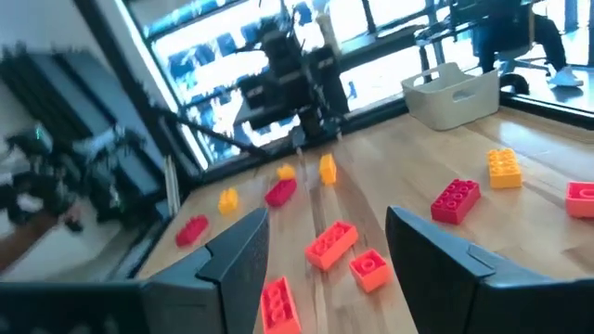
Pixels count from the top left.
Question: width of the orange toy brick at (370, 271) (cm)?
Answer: 3

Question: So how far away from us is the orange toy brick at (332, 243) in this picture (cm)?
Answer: 36

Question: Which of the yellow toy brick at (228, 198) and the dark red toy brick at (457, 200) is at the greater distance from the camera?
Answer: yellow toy brick

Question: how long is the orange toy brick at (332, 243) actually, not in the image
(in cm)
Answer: 7

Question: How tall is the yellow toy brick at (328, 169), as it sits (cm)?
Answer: 3

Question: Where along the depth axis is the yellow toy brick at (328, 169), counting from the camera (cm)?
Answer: 55

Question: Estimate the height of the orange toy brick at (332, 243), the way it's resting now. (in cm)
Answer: 2

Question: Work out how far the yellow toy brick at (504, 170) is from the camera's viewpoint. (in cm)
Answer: 37

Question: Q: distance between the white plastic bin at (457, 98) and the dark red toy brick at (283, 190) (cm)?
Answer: 37

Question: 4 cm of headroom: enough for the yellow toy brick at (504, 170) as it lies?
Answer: yes

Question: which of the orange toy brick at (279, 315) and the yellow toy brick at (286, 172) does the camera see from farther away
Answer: yellow toy brick

